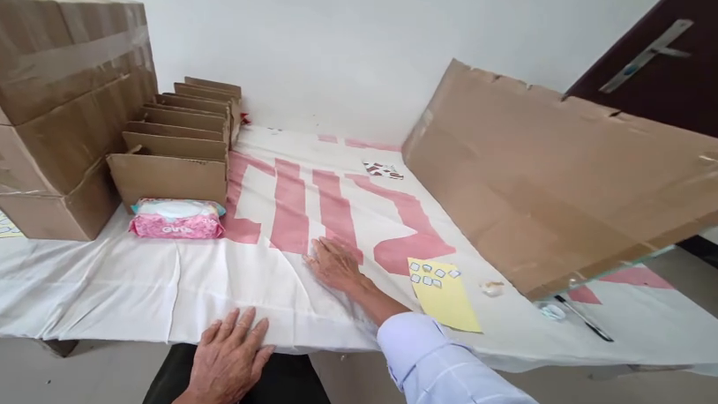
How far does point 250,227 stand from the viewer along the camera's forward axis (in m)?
0.600

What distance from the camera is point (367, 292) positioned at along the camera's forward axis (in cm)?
45.0

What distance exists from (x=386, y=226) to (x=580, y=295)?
0.492m

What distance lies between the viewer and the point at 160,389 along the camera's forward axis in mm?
338

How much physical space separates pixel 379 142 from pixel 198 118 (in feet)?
2.799

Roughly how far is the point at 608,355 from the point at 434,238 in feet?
1.419

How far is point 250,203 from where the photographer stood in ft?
2.237

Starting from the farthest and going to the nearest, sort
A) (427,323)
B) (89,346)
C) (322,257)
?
(89,346)
(322,257)
(427,323)

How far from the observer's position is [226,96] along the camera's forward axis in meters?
0.851

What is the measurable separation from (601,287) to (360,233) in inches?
24.79

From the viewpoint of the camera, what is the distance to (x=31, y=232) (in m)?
0.368

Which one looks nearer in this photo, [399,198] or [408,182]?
[399,198]

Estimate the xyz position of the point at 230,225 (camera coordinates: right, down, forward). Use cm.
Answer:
(-29.1, 6.9, 58.9)

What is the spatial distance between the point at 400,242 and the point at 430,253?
0.073m

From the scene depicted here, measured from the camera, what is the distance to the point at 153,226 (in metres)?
0.458

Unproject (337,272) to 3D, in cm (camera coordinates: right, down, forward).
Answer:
(-3.7, 17.0, 49.4)

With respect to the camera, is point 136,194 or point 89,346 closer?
point 136,194

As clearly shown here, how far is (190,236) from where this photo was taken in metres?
0.503

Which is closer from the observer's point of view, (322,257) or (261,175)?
(322,257)

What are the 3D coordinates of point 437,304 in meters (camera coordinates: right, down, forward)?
(0.157, 0.275, 0.583)

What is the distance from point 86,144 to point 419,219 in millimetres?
789

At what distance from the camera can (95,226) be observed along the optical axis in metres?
0.439

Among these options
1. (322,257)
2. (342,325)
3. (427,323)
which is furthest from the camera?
(322,257)
